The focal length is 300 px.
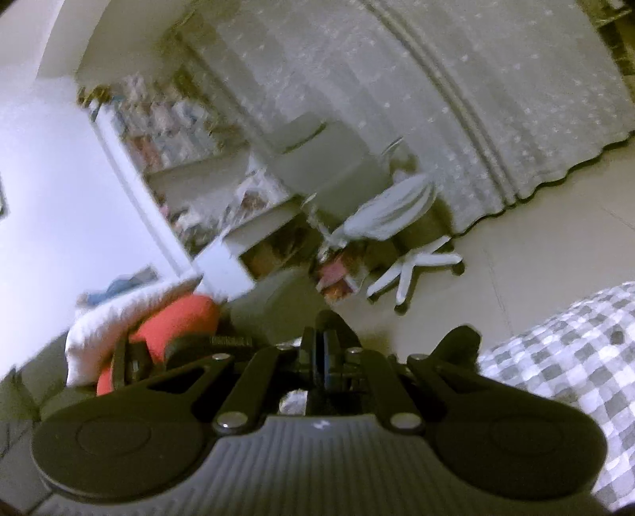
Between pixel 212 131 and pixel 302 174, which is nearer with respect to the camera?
pixel 302 174

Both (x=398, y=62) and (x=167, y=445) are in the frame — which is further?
(x=398, y=62)

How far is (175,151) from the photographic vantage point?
4.834ft

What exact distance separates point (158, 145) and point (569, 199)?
2194 millimetres

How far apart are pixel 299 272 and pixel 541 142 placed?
149.1cm

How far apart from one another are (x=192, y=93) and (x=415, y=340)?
83.81 inches

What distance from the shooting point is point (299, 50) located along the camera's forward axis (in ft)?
4.856

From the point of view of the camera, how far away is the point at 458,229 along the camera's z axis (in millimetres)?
1563

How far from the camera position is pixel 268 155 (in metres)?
1.912

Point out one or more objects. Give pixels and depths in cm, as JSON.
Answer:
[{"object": "white swivel chair", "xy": [397, 222], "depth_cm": 115.8}, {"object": "orange pillow", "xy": [178, 317], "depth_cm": 53.7}]

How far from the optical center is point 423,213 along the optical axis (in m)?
1.195

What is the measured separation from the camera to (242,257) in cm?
122.4

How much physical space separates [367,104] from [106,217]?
4.950 feet

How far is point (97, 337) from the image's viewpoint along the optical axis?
451 mm

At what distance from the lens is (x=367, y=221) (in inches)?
46.40

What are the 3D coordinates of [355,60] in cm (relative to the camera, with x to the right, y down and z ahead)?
(20.4, -115.8, 139.7)

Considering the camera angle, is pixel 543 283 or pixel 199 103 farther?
pixel 199 103

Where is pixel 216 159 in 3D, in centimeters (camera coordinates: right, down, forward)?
(-68.8, -69.3, 181.7)
